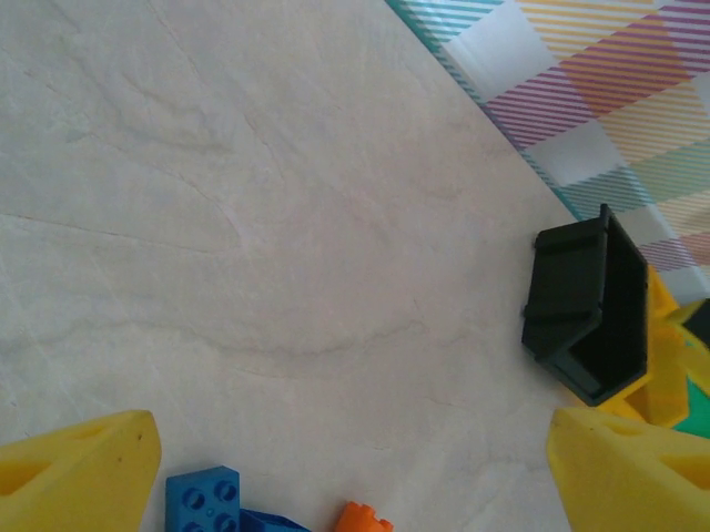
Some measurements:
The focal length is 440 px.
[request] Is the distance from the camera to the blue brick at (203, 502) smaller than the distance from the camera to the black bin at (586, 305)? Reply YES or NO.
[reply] YES
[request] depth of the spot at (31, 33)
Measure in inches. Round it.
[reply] 8 in from the camera.
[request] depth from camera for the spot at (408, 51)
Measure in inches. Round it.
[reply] The camera is 16 in from the spot at (408, 51).
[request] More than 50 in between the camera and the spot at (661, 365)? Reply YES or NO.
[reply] NO
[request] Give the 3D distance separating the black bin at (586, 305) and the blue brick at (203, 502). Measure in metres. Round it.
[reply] roughly 0.36 m
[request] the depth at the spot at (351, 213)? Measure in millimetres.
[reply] The spot at (351, 213) sits about 331 mm away.
